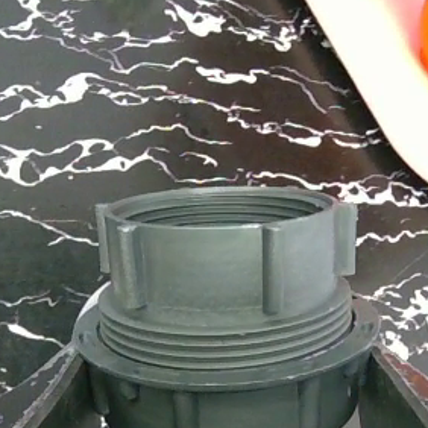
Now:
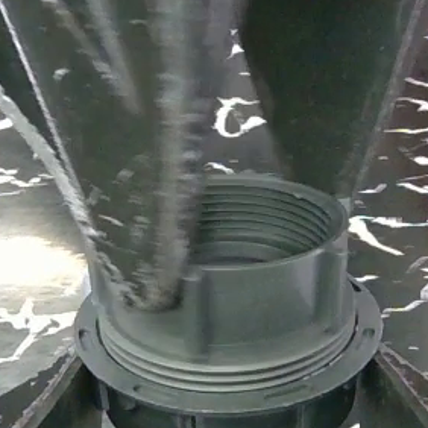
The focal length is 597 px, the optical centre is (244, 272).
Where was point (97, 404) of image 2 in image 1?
on the gripper
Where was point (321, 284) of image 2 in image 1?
moved
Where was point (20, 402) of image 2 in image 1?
on the gripper
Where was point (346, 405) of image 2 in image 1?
on the gripper
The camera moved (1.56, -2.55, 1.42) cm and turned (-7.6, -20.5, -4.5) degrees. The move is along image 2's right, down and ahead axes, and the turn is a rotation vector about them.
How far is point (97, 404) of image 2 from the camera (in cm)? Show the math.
Match in image 1: it moves with the camera, so can't triangulate
Depth by eye ≈ 13.1 cm
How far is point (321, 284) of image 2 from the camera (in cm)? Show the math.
Match in image 1: it moved, so can't triangulate
Depth by eye ≈ 11.5 cm
